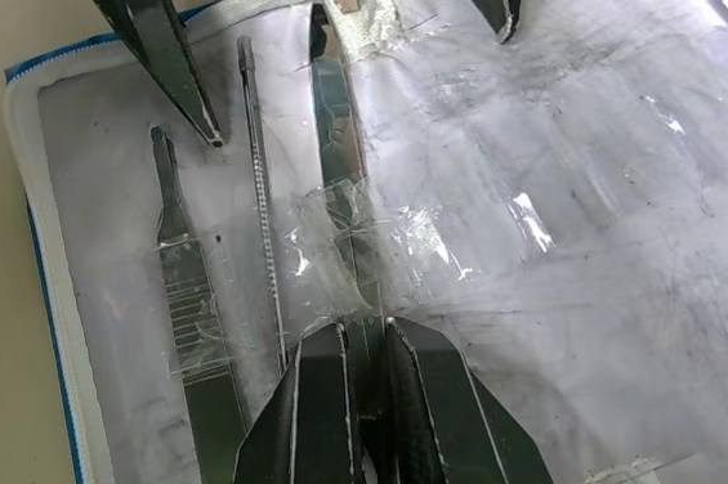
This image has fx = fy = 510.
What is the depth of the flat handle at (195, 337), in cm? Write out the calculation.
Physical size ≈ 1.1 cm
Endpoints: (174, 342), (222, 332)
Size in pixels = √((222 − 174)² + (342 − 332)²) = 49 px
Depth = focal length × physical size / size in pixels = 510 × 1.1 / 49 = 11.4 cm
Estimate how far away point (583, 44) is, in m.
0.128
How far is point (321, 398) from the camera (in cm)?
7.0
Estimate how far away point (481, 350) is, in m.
0.105
